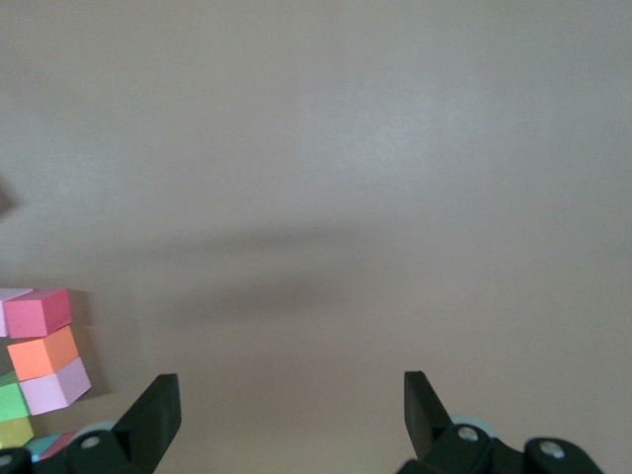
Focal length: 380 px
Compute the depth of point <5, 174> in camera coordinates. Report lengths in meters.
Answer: About 0.614 meters.
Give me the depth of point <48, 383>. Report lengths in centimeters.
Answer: That's 60.2 centimeters.
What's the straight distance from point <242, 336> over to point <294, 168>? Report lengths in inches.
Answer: I'd say 11.4 inches.
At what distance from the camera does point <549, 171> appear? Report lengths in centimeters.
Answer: 57.1 centimeters.
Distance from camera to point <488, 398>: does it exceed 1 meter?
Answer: no
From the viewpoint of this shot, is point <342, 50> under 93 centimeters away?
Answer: yes
